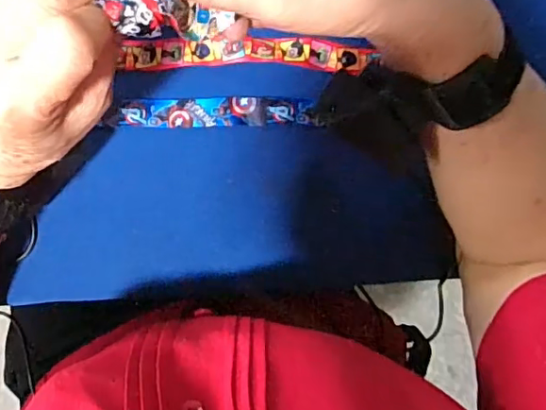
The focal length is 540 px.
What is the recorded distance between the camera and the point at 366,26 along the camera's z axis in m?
0.242

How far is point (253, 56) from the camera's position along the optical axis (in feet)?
1.253

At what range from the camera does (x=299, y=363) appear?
30.5cm

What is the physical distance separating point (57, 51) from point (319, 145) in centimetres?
23.8

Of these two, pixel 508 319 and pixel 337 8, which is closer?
pixel 337 8

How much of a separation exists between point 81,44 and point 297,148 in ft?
0.748

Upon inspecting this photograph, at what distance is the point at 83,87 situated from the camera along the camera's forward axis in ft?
0.819

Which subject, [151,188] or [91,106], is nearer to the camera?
[91,106]

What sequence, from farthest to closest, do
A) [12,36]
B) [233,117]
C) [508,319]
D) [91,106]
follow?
[233,117] > [508,319] > [91,106] > [12,36]

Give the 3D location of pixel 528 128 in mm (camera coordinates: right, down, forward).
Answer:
(128, -40, 303)

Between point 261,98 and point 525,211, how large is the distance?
0.592 ft

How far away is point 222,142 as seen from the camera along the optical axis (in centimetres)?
39.7

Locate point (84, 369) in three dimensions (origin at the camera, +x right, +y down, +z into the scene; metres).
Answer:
(-0.110, 0.096, 0.302)

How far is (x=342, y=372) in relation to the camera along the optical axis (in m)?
0.295

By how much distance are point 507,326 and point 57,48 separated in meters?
0.297

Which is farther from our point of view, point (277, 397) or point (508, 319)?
point (508, 319)

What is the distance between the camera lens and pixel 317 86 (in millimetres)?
398

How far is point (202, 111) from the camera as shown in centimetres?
38.7

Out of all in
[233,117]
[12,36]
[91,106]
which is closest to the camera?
[12,36]

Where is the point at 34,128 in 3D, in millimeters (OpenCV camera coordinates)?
(-107, -34, 228)

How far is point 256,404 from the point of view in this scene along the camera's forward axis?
0.292 m

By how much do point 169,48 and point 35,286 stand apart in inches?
8.03

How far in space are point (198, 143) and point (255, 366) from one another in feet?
0.545
